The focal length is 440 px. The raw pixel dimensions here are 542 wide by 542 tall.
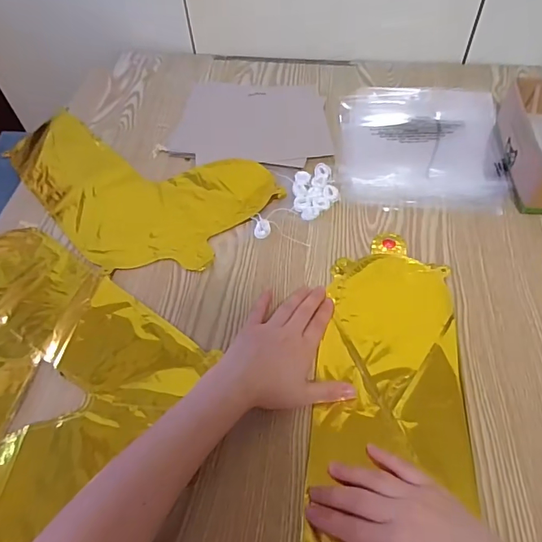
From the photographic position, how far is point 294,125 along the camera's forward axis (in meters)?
0.660

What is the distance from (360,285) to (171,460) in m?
0.264

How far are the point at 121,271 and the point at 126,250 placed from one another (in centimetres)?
2.9

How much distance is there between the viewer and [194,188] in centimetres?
58.2

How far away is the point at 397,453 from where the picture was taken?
38.2cm

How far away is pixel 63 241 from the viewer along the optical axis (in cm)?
54.4

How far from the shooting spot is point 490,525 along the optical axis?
35.0 centimetres

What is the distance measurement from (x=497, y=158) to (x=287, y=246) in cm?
31.7

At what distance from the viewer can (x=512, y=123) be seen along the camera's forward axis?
1.869 feet

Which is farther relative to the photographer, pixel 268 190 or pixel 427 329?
pixel 268 190

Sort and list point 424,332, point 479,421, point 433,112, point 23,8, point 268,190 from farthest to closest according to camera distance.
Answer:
point 23,8, point 433,112, point 268,190, point 424,332, point 479,421

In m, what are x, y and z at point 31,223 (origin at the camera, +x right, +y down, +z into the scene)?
(-0.308, -0.061, 0.565)

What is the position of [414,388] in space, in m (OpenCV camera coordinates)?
(0.135, 0.110, 0.411)

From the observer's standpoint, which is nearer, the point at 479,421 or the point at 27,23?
the point at 479,421

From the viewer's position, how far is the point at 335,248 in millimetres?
518

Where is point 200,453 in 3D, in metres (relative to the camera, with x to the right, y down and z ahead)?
(-0.055, 0.143, 0.343)

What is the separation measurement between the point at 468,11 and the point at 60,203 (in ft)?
2.189

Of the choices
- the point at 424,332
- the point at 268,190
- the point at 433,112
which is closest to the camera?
the point at 424,332

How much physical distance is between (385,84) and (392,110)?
8.1cm

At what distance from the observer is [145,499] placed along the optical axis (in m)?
0.307

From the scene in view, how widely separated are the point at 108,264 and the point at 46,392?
0.154 meters

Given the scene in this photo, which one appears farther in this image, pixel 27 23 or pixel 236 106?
pixel 27 23

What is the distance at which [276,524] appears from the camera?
35.6 cm
